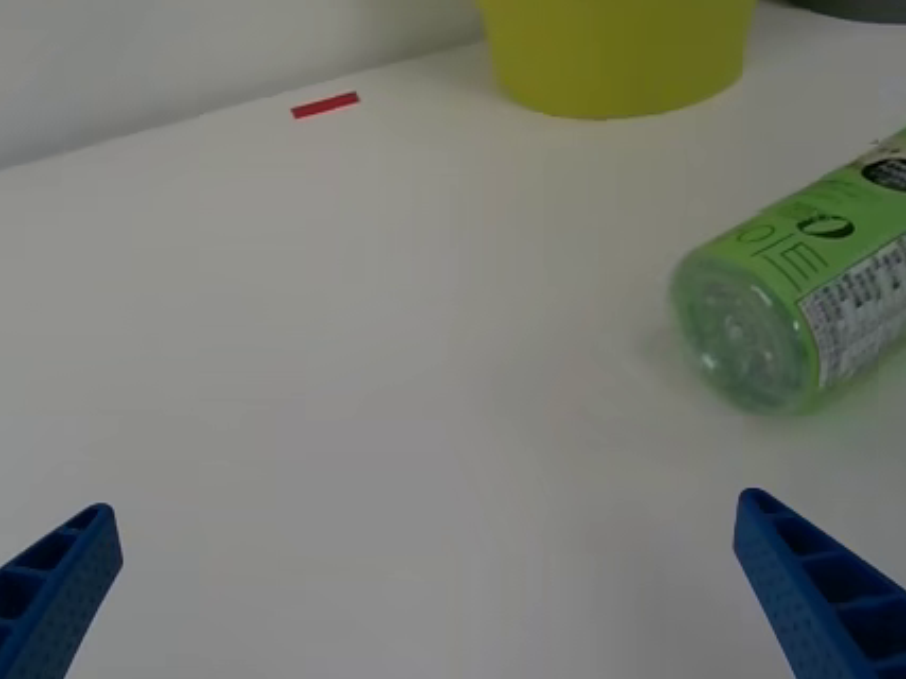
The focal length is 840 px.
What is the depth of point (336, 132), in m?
0.521
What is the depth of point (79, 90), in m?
0.554
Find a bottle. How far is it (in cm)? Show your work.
Position in the image: (798, 302)
Opposite edges: (797, 196), (886, 349)
Apparent size = √((886 − 797)² + (349 − 196)²) = 177 px
True size ≈ 5.8 cm
Depth = focal length × true size ÷ apparent size = 840 × 5.8 ÷ 177 = 27.5 cm
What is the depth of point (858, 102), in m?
0.453
